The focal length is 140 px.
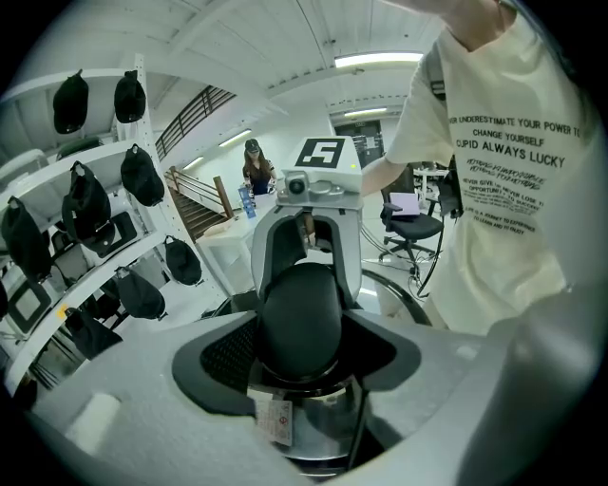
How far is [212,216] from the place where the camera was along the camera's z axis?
3.707m

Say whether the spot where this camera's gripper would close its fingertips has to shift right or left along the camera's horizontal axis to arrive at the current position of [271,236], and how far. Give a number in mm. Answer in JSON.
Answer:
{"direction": "left", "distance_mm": 37}

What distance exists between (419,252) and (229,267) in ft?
7.454

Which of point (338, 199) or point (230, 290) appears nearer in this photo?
point (338, 199)

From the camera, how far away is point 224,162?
12.869 ft

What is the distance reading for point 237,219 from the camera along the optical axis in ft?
4.648

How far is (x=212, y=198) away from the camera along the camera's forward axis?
3774 millimetres

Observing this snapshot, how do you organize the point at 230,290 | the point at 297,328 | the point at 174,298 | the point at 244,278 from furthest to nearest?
the point at 244,278, the point at 230,290, the point at 174,298, the point at 297,328

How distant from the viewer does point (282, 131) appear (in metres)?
3.398

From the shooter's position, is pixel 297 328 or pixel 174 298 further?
pixel 174 298

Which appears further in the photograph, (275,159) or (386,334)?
(275,159)

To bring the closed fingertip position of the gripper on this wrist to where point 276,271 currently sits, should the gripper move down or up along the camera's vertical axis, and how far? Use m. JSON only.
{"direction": "up", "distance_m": 0.023}

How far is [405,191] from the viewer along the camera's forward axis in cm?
134.1

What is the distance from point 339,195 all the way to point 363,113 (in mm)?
5020

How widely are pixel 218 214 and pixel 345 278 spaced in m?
4.601

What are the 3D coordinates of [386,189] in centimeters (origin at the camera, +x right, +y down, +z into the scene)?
(93.7, -56.2, 136.5)

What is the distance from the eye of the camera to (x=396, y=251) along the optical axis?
1440 millimetres

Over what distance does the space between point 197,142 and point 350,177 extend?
17.401 feet

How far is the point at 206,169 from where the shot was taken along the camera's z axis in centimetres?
406.9

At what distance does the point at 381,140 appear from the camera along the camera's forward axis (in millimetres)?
3949

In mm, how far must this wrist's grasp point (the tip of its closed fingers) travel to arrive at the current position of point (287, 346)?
36

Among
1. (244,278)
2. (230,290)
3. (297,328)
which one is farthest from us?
(244,278)

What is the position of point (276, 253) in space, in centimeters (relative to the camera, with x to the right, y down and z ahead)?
(-2.3, 1.3, 14.9)

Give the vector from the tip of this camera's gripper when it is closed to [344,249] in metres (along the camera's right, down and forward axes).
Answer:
(0.031, -0.046, 0.012)

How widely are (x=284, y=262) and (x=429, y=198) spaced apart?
1766 millimetres

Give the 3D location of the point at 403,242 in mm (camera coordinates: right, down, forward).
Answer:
(1185, 14, 1431)

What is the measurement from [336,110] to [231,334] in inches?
203.97
